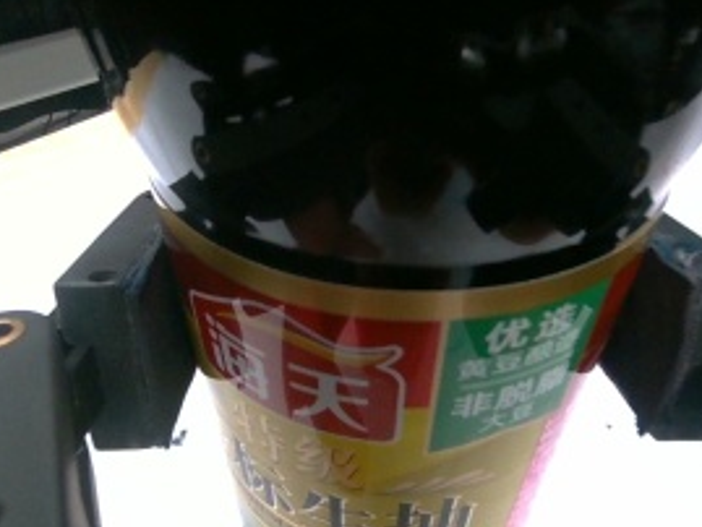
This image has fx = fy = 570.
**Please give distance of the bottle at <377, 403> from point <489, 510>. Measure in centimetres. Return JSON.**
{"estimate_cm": 3.3}

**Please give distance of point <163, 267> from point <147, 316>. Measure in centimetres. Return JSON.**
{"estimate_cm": 0.9}

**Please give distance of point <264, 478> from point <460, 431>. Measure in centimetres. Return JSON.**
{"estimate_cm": 3.3}

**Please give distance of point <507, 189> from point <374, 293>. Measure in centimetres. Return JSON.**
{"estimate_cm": 1.8}

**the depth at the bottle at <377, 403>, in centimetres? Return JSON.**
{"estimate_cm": 7.2}

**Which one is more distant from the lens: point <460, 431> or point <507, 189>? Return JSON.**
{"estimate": "point <460, 431>"}

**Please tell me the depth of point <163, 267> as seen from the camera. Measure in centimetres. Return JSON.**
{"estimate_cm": 8.4}

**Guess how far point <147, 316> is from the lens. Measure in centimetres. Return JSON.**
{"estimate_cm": 7.9}

